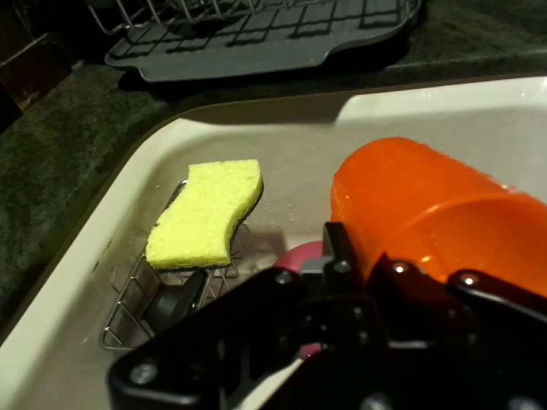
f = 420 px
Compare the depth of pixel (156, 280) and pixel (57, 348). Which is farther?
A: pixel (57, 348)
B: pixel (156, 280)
B

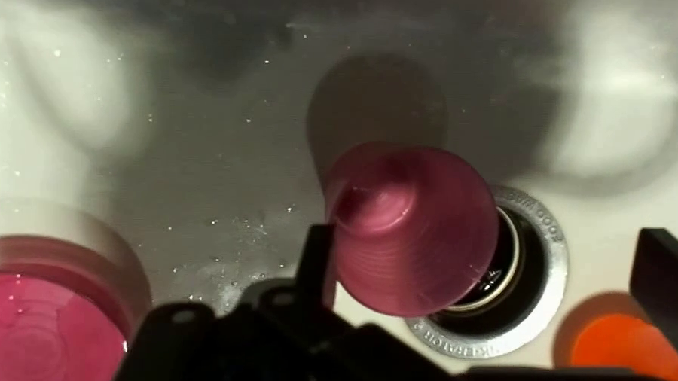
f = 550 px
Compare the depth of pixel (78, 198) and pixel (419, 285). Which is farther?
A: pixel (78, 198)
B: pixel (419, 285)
A

